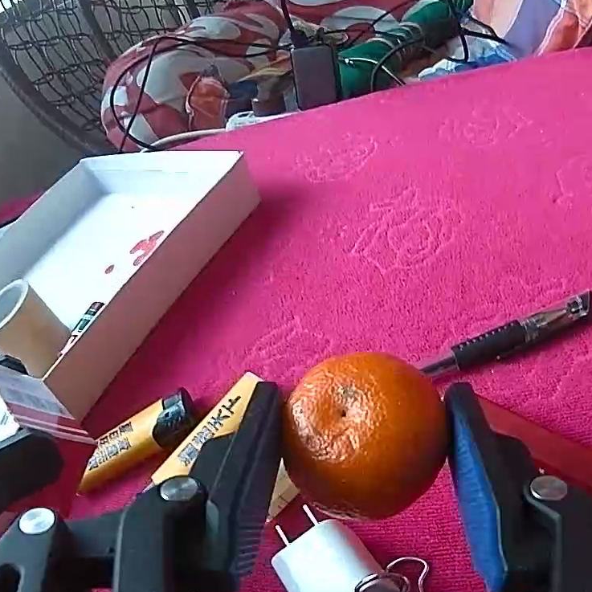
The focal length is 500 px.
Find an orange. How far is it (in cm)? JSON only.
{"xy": [363, 433], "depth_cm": 10.3}
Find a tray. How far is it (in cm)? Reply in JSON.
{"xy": [206, 206], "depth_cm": 29.9}
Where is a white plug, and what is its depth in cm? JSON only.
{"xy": [326, 581], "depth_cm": 12.4}
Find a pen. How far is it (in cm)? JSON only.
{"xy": [516, 329], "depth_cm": 19.0}
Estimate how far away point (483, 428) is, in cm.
10.1
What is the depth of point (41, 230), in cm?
41.9
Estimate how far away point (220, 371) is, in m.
0.239
